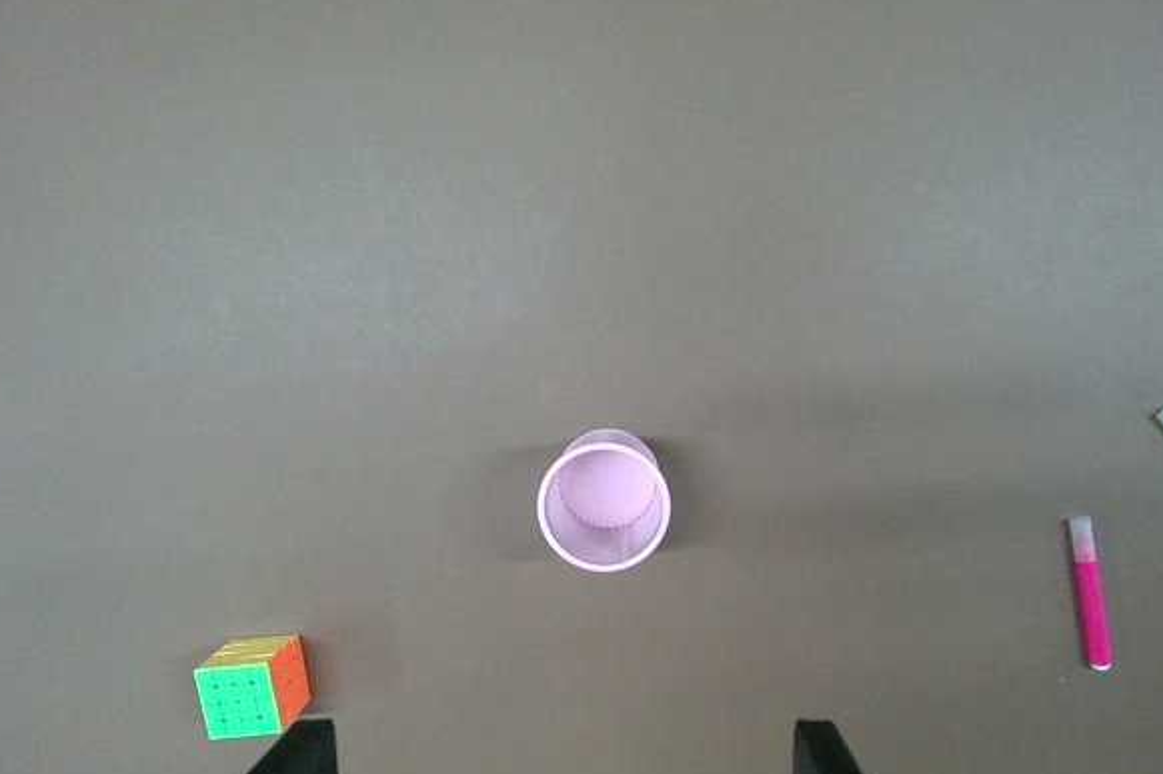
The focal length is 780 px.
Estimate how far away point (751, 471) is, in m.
0.621
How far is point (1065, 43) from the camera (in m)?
0.557
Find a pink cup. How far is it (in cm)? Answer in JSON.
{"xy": [601, 497], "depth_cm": 61.7}
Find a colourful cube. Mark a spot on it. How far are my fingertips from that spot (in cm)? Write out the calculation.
Where the fingertips would meet: at (565, 769), depth: about 16.4 cm
Colourful cube: at (255, 689), depth: about 60.0 cm
Ahead = object depth - fingertip depth = 60.0 - 16.4 = 43.6 cm
Right of the fingertips: about -26.9 cm
Down from the fingertips: about 10.3 cm
Straight-line distance = sqrt(ahead^2 + right^2 + down^2) = sqrt(43.6^2 + (-26.9)^2 + 10.3^2) = 52.3 cm
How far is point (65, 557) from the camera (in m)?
0.642
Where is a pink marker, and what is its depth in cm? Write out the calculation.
Pixel: (1081, 529)
Edges: (1080, 516), (1101, 671)
Span in the image = sqrt((1101 - 1080)^2 + (671 - 516)^2) = 156 px
True span: about 13.3 cm
Distance = focal length * true span / span in the image = 780 * 13.3 / 156 = 66.5 cm
